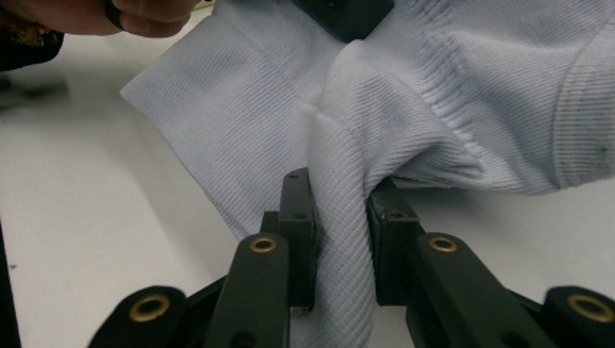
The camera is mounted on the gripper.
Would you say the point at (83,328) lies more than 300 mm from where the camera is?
No
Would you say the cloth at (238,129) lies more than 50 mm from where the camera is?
Yes
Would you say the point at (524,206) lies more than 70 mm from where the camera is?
Yes
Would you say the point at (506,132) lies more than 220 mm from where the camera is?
No
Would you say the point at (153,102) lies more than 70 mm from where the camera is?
Yes
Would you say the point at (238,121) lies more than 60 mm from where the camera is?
Yes
